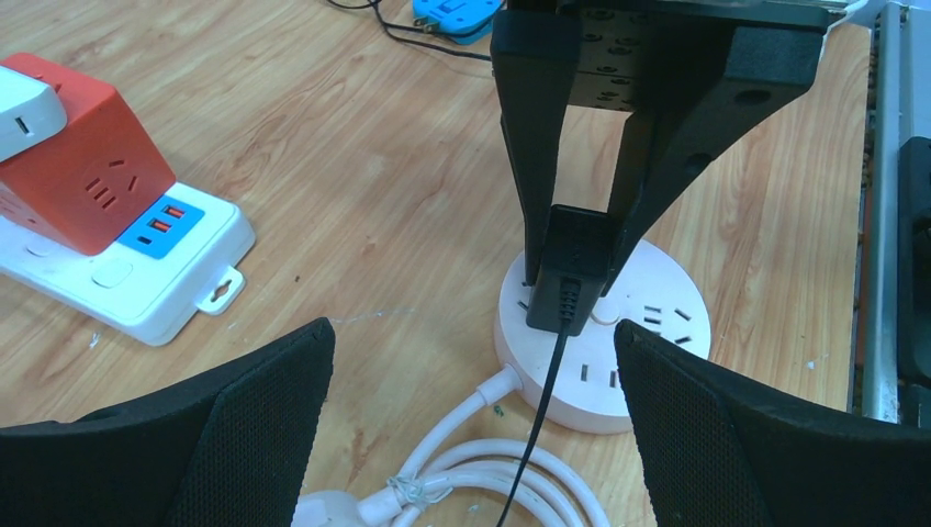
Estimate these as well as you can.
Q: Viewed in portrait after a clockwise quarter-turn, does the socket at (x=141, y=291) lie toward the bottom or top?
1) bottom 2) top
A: 2) top
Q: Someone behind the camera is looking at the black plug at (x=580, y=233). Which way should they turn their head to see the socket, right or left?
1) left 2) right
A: 1) left
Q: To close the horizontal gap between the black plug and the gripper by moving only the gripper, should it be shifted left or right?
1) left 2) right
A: 2) right
